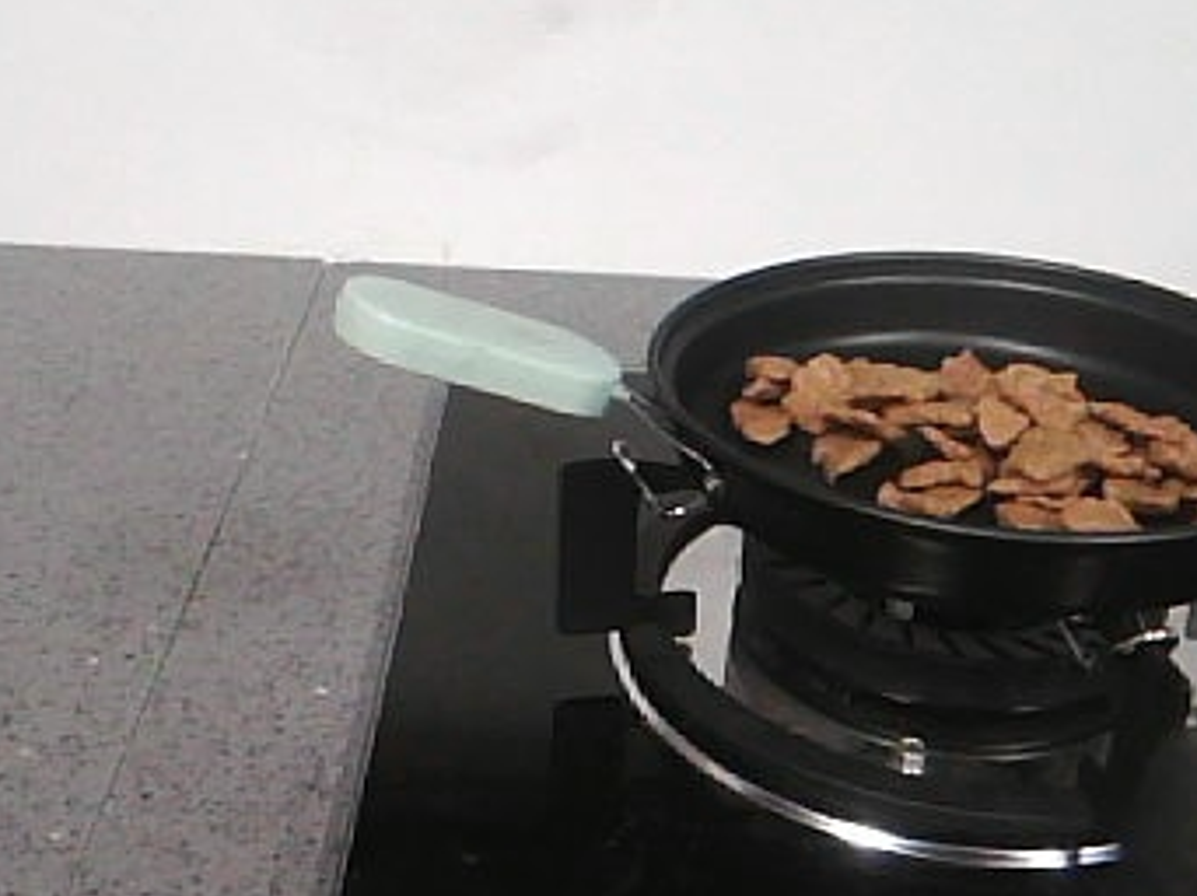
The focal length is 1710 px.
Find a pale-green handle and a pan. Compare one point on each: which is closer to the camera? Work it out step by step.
Pale-green handle: at (453, 337), depth ≈ 35.9 cm
Pan: at (1160, 351), depth ≈ 47.5 cm
Depths: 35.9 < 47.5
Closer to the camera: pale-green handle
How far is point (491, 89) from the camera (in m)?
0.664
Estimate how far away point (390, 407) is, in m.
0.589
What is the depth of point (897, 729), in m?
0.411
